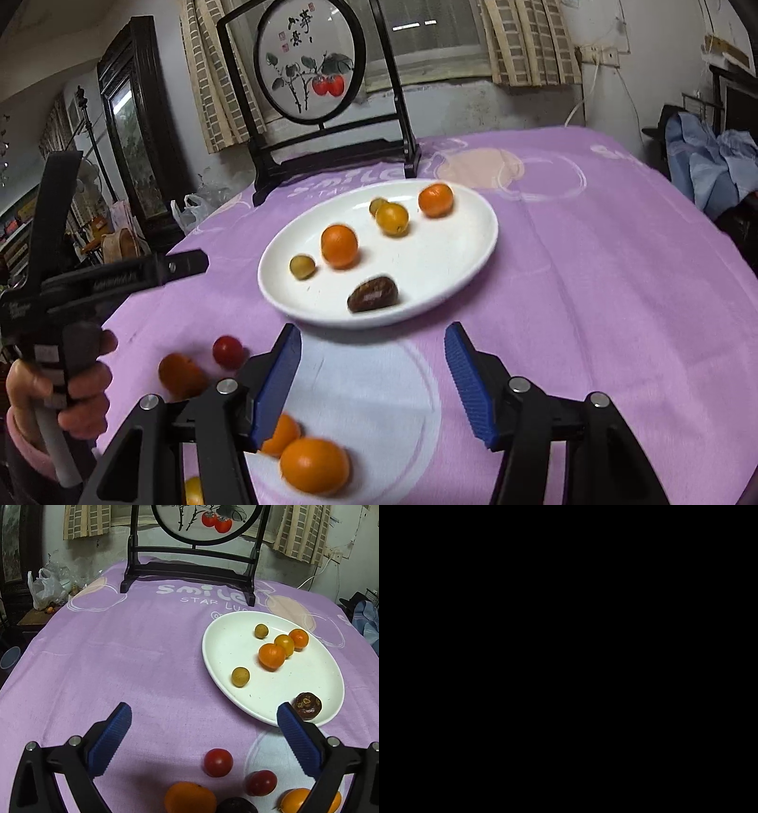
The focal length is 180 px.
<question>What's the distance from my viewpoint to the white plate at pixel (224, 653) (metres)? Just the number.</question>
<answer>0.289</answer>
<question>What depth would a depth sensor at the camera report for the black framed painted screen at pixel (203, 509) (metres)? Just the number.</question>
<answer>0.337</answer>
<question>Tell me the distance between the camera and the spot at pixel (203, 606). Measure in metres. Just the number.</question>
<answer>0.389</answer>
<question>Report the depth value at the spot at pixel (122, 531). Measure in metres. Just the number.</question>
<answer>0.863</answer>
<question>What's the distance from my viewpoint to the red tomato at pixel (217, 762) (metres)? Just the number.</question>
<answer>0.154</answer>
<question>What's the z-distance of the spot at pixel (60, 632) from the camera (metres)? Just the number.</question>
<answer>0.276</answer>
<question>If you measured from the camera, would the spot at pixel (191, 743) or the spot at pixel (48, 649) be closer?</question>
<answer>spot at pixel (191, 743)</answer>
